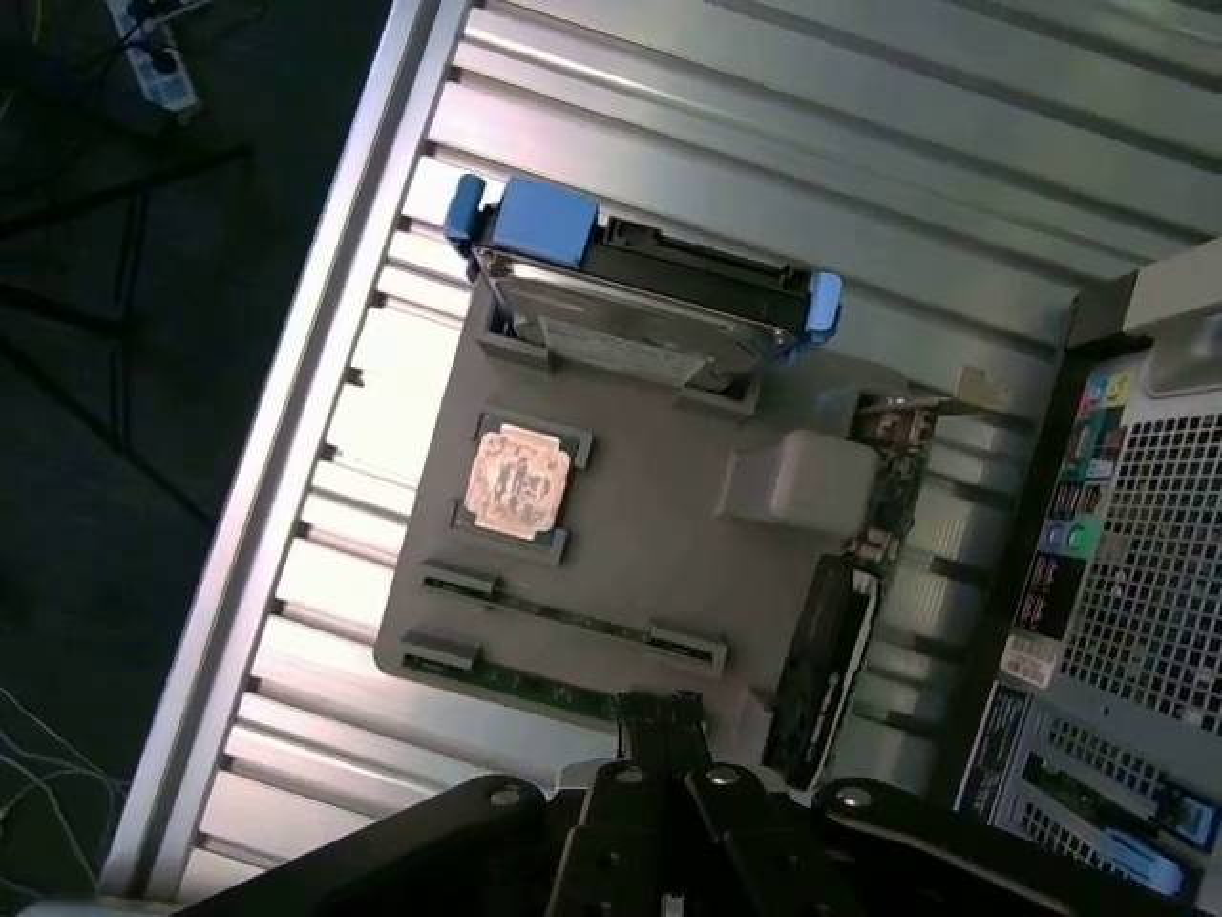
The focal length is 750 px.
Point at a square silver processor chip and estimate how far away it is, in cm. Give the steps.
Position in the image: (520, 469)
Edge pixels: (502, 534), (532, 431)
Apparent span = sqrt((532 - 502)^2 + (534 - 431)^2) = 107 px
True span: about 4.9 cm
Depth = focal length * true span / apparent span = 750 * 4.9 / 107 = 34.3 cm
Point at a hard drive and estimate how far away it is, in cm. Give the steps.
Position in the image: (617, 297)
Edge pixels: (450, 239), (803, 350)
Apparent span = sqrt((803 - 450)^2 + (350 - 239)^2) = 370 px
True span: about 11.2 cm
Depth = focal length * true span / apparent span = 750 * 11.2 / 370 = 22.7 cm
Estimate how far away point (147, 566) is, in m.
1.167
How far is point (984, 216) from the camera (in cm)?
37.6
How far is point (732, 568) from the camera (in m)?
0.362
